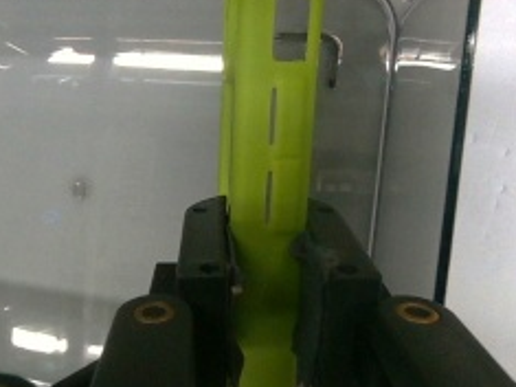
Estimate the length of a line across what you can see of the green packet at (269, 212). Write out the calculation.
Real span ≈ 1.5 cm
Edges: (226, 210), (307, 215)
Span in pixels = √((307 − 226)² + (215 − 210)²) = 81 px
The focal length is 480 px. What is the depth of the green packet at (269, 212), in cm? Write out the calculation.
Depth = focal length × real span ÷ span in pixels = 480 × 1.5 ÷ 81 = 8.9 cm
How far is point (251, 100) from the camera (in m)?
0.086
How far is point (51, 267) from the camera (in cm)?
19.5
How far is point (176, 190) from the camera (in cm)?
18.1
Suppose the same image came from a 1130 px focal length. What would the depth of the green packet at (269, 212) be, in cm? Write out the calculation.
Depth = focal length × real span ÷ span in pixels = 1130 × 1.5 ÷ 81 = 20.9 cm
